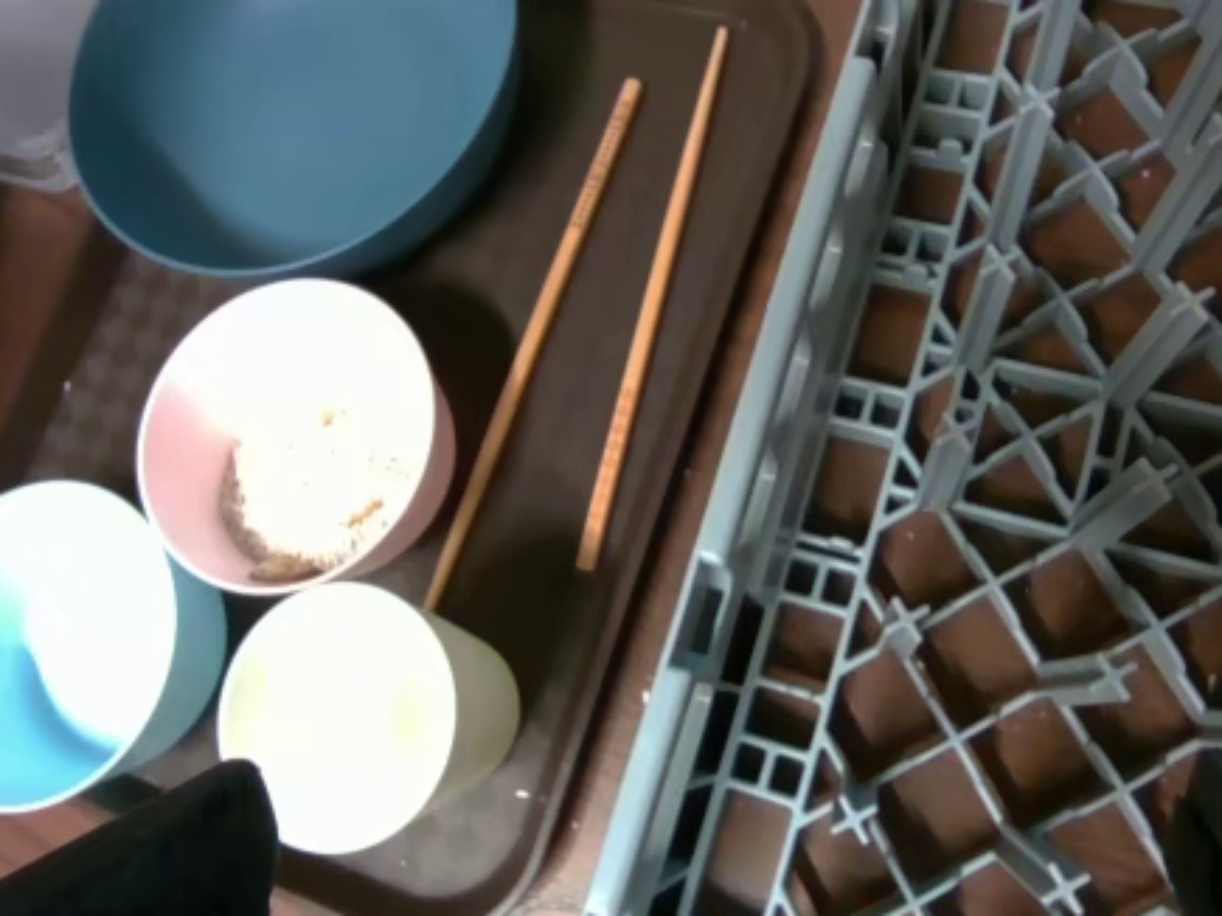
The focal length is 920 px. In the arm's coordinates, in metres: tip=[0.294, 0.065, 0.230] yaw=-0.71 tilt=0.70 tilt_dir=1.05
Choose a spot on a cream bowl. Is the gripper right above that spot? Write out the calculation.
Cream bowl: pixel (299, 422)
Spot straight below the gripper: (815, 771)
Gap right in the image ≈ -0.205 m
Gap up in the image ≈ 0.135 m
Image right, in the arm's axes = (cos(yaw), sin(yaw)) = (cos(-0.71), sin(-0.71)) = (0.758, -0.652)
Image up, in the arm's axes = (-sin(yaw), cos(yaw)) = (0.652, 0.758)
Move = gap right × image right + gap up × image up = -0.205 × (0.758, -0.652) + 0.135 × (0.652, 0.758) = (-0.067, 0.236) m
Target = tip + move = (0.294, 0.065) + (-0.067, 0.236) = (0.227, 0.301) m
Length of the move = √((-0.067)² + 0.236²) = 0.245 m
Lined up (within 0.02 m)? 0.245 ≥ 0.02, so no
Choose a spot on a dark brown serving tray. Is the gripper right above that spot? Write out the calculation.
Dark brown serving tray: pixel (745, 169)
Spot straight below the gripper: (815, 771)
Gap right in the image ≈ -0.023 m
Gap up in the image ≈ 0.239 m
Image right, in the arm's axes = (cos(yaw), sin(yaw)) = (cos(-0.71), sin(-0.71)) = (0.758, -0.652)
Image up, in the arm's axes = (-sin(yaw), cos(yaw)) = (0.652, 0.758)
Move = gap right × image right + gap up × image up = -0.023 × (0.758, -0.652) + 0.239 × (0.652, 0.758) = (0.138, 0.196) m
Target = tip + move = (0.294, 0.065) + (0.138, 0.196) = (0.432, 0.261) m
Length of the move = √(0.138² + 0.196²) = 0.240 m
Lined up (within 0.02 m)? 0.240 ≥ 0.02, so no
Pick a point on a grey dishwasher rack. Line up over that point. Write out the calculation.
Grey dishwasher rack: pixel (1167, 422)
Spot straight below the gripper: (815, 771)
Gap right in the image ≈ 0.127 m
Gap up in the image ≈ 0.120 m
Image right, in the arm's axes = (cos(yaw), sin(yaw)) = (cos(-0.71), sin(-0.71)) = (0.758, -0.652)
Image up, in the arm's axes = (-sin(yaw), cos(yaw)) = (0.652, 0.758)
Move = gap right × image right + gap up × image up = 0.127 × (0.758, -0.652) + 0.120 × (0.652, 0.758) = (0.175, 0.008) m
Target = tip + move = (0.294, 0.065) + (0.175, 0.008) = (0.469, 0.073) m
Length of the move = √(0.175² + 0.008²) = 0.175 m
Lined up before moving (within 0.02 m)? 0.175 ≥ 0.02, so no
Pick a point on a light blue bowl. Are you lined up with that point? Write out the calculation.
Light blue bowl: pixel (29, 647)
Spot straight below the gripper: (815, 771)
Gap right in the image ≈ -0.325 m
Gap up in the image ≈ 0.045 m
Image right, in the arm's axes = (cos(yaw), sin(yaw)) = (cos(-0.71), sin(-0.71)) = (0.758, -0.652)
Image up, in the arm's axes = (-sin(yaw), cos(yaw)) = (0.652, 0.758)
Move = gap right × image right + gap up × image up = -0.325 × (0.758, -0.652) + 0.045 × (0.652, 0.758) = (-0.217, 0.246) m
Target = tip + move = (0.294, 0.065) + (-0.217, 0.246) = (0.077, 0.311) m
Length of the move = √((-0.217)² + 0.246²) = 0.328 m
Lined up (within 0.02 m)? 0.328 ≥ 0.02, so no
